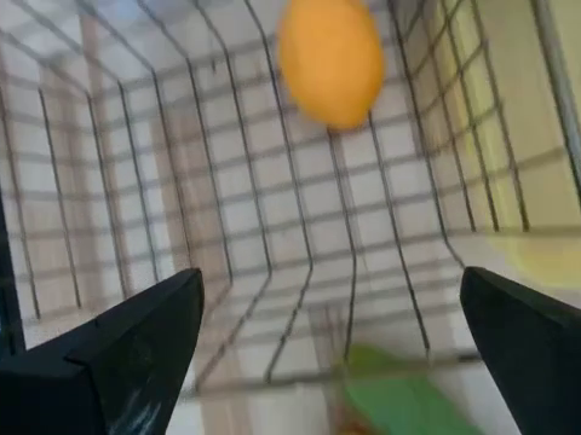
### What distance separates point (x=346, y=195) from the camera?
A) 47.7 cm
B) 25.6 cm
B)

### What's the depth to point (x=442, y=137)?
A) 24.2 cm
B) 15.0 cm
A)

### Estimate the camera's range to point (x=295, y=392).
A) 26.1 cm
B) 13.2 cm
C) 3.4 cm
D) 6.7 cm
A)

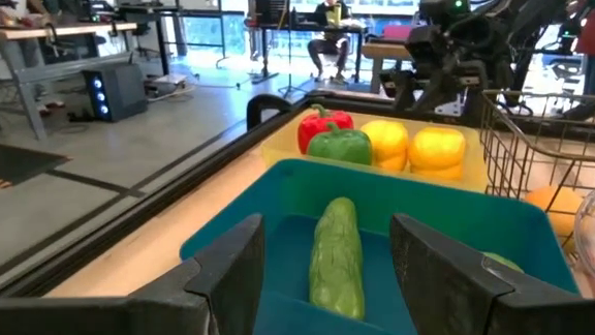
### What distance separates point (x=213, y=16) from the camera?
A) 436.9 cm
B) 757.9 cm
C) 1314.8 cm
A)

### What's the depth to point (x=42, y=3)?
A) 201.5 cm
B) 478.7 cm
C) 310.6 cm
C)

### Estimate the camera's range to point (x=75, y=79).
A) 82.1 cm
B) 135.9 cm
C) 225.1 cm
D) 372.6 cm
D)

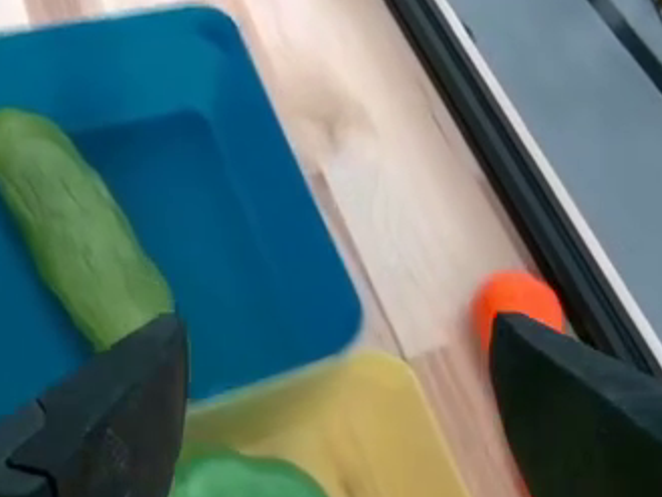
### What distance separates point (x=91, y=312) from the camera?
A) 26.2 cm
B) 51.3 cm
A)

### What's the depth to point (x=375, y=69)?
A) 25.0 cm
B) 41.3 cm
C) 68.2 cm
B)

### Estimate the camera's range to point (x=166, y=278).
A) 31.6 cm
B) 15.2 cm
A)

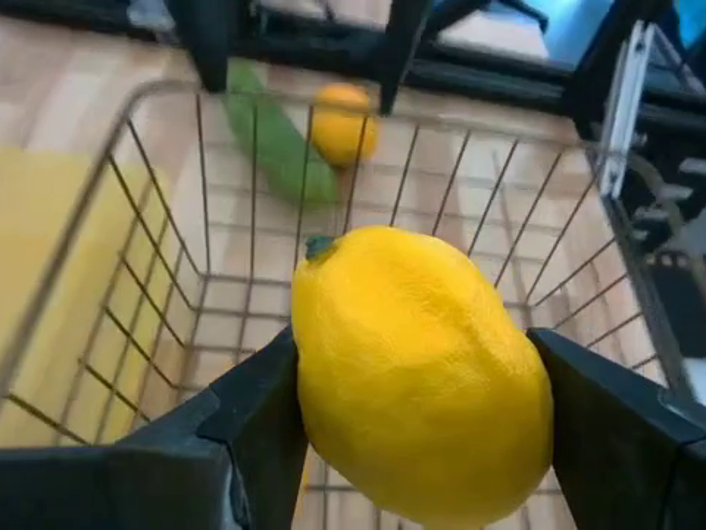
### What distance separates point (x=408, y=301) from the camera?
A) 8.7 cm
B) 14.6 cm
A)

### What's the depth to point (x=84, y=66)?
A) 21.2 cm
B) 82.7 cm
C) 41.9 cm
C)

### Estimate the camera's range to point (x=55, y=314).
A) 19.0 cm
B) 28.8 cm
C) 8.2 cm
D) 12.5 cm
B)

